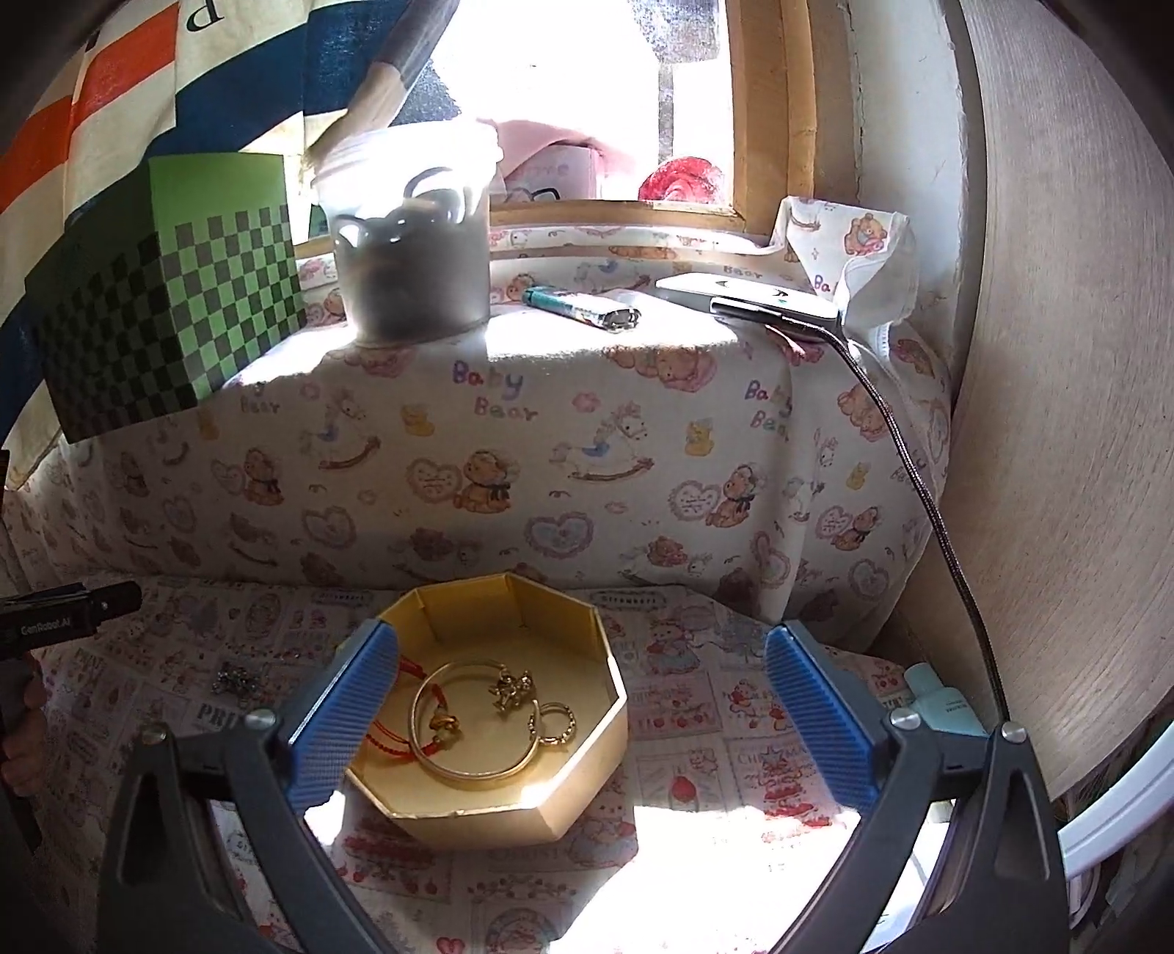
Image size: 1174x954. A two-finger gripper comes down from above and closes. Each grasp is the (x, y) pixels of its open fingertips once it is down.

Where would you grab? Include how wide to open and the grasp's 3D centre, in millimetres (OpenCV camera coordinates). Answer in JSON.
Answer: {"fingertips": [[538, 753], [621, 812]], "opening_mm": 39, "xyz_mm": [-2, 106, 141]}

